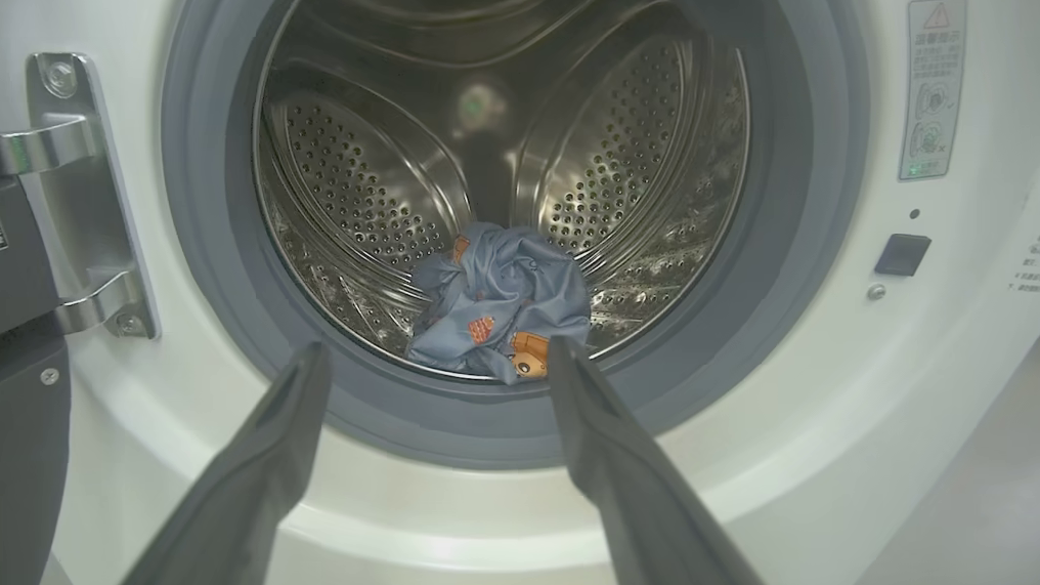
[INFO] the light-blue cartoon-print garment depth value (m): 0.382
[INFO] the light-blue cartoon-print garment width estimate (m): 0.131
